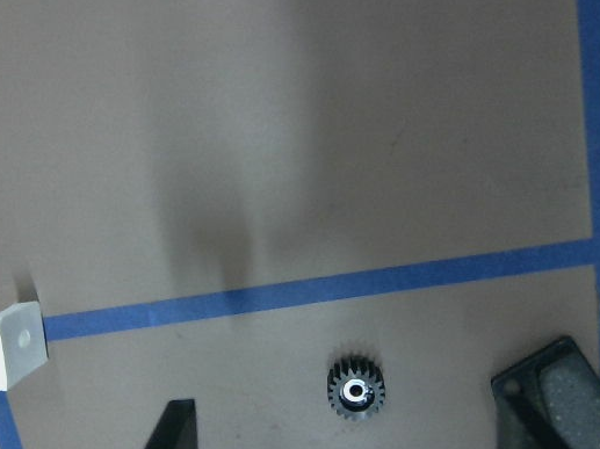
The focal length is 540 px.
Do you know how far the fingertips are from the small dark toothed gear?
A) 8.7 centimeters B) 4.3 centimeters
B)
